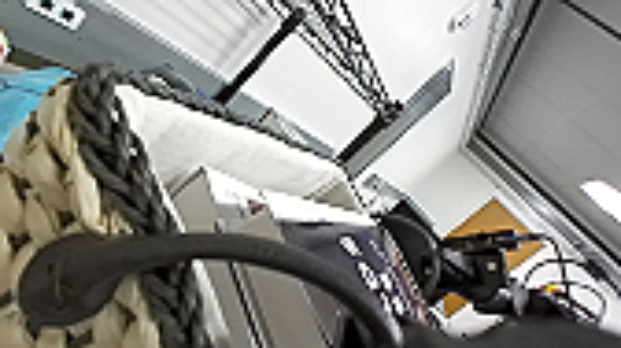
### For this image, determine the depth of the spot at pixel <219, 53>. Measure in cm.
Its depth is about 78.0 centimeters.

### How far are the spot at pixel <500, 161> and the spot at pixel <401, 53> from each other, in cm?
Looks like 319.3 centimeters.

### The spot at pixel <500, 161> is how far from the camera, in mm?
3833 millimeters or so.

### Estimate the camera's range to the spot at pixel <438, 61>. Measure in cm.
I'd estimate 155.6 centimeters.

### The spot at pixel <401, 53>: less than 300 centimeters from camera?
yes

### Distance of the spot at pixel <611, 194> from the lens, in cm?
It's 267.9 centimeters away.

